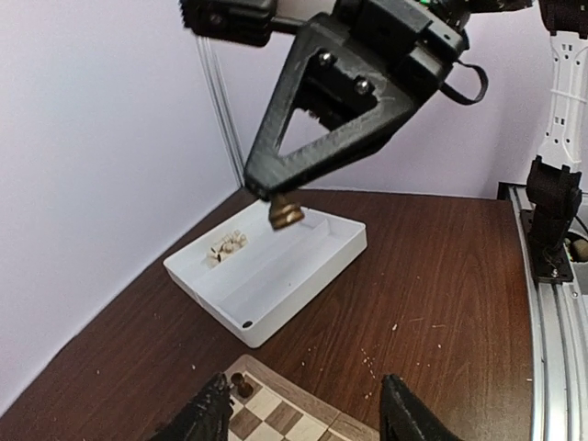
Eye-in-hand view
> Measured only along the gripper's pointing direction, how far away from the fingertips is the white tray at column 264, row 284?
34.7 cm
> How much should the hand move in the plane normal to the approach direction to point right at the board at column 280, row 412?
2.5 cm left and 19.8 cm down
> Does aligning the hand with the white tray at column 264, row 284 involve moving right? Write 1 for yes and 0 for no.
0
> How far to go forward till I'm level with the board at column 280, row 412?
11.3 cm
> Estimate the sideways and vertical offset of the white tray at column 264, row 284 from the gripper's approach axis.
6.7 cm left and 19.5 cm down
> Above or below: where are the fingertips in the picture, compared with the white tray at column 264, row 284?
below
